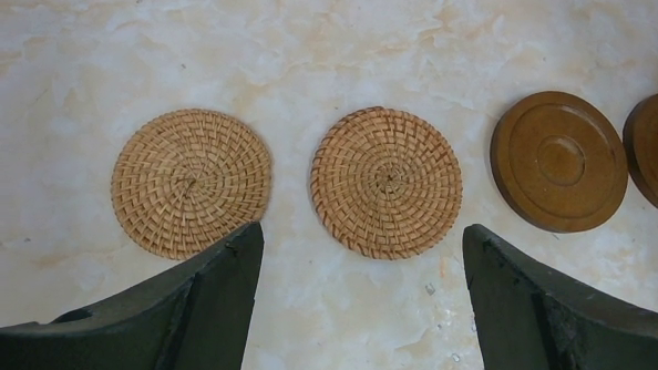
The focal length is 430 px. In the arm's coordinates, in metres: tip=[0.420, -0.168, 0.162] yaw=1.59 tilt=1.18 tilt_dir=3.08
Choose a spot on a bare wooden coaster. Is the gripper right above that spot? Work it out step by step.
Bare wooden coaster: pixel (558, 160)
Spot straight below the gripper: (327, 273)
Offset right in the picture ~ 0.174 m
Offset up in the picture ~ 0.086 m
Picture right, in the arm's axes = (cos(yaw), sin(yaw)) = (cos(1.59), sin(1.59)) = (-0.019, 1.000)
Picture up, in the arm's axes = (-sin(yaw), cos(yaw)) = (-1.000, -0.019)
Move = offset right * picture right + offset up * picture up = 0.174 * (-0.019, 1.000) + 0.086 * (-1.000, -0.019) = (-0.089, 0.172) m
Target = tip + move = (0.420, -0.168) + (-0.089, 0.172) = (0.331, 0.004) m
Length of the move = sqrt((-0.089)**2 + 0.172**2) = 0.194 m
Lined up (within 0.02 m)? 0.194 >= 0.02, so no
